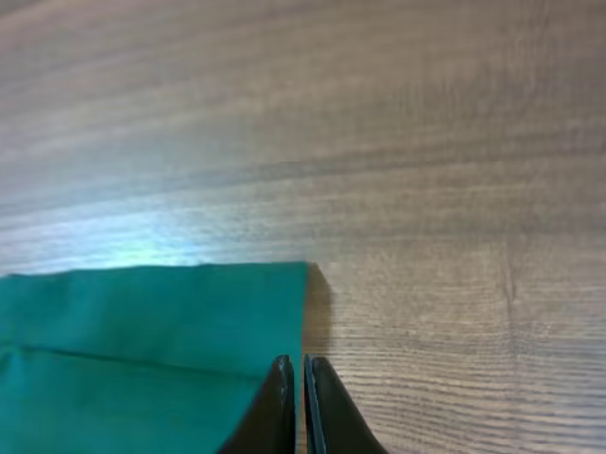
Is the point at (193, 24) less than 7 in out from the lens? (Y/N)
N
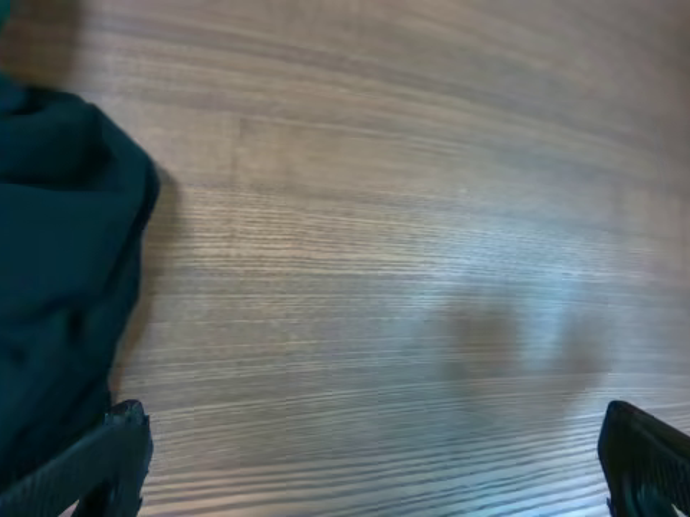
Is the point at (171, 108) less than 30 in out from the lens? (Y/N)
Y
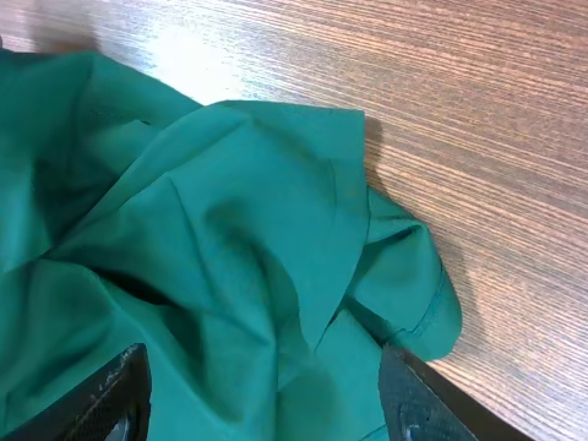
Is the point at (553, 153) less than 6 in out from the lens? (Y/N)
N
